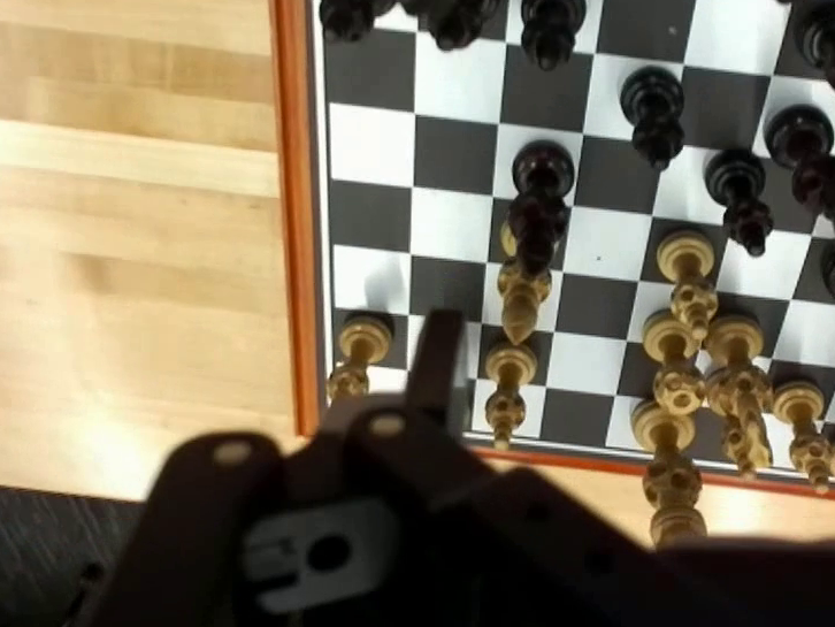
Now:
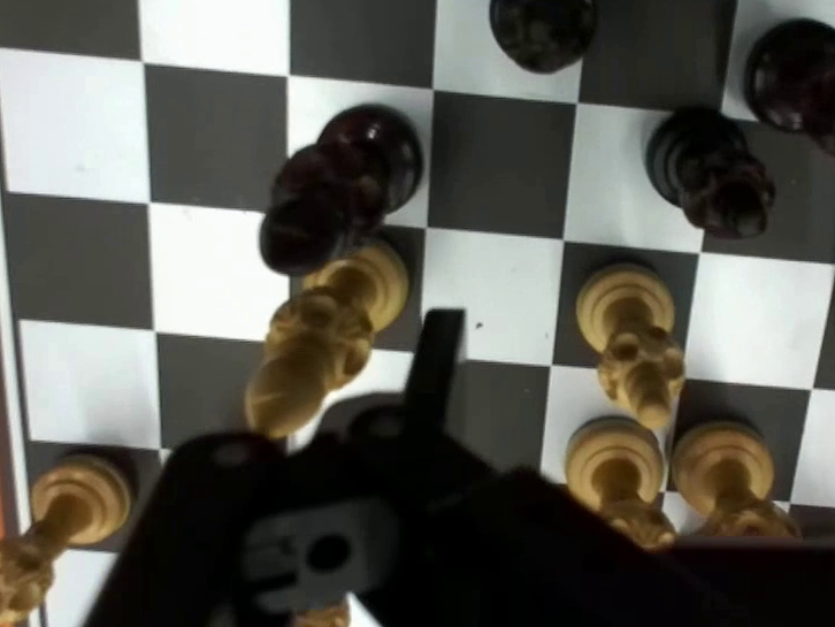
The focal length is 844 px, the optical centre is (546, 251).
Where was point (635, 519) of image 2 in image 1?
[683, 373]
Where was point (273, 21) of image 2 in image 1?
[492, 94]
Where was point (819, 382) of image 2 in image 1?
[795, 296]
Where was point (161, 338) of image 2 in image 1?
[413, 258]
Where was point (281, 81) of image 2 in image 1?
[494, 126]
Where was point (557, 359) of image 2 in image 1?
[642, 278]
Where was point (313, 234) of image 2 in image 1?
[546, 259]
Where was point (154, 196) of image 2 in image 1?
[416, 183]
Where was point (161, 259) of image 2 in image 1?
[417, 216]
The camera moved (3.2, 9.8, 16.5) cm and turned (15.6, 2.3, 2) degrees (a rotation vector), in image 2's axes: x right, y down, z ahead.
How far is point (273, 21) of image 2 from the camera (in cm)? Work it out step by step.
Match in image 1: (492, 94)
Lens distortion: small
Without the rotation = (492, 94) rotated by (-15.6, -2.3, -2) degrees = (457, 328)
Disparity in y = 328 − 21 = 307 px
Pixels from centre = 328 − 251 = 77 px
Depth = (focal length × move down − pixels from centre × move ahead) / disparity = (844 × 9.8 − 77 × 16.5) / 307 = (8271.2 − 1270.5) / 307 = 7000.7 / 307 = 22.8 cm
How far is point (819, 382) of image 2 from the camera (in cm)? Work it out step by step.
Match in image 1: (795, 296)
Lens distortion: small
Without the rotation = (795, 296) rotated by (-15.6, -2.3, -2) degrees = (776, 525)
Disparity in y = 525 − 382 = 143 px
Pixels from centre = 525 − 251 = 274 px
Depth = (focal length × move down − pixels from centre × move ahead) / disparity = (844 × 9.8 − 274 × 16.5) / 143 = (8271.2 − 4521) / 143 = 3750.2 / 143 = 26.2 cm
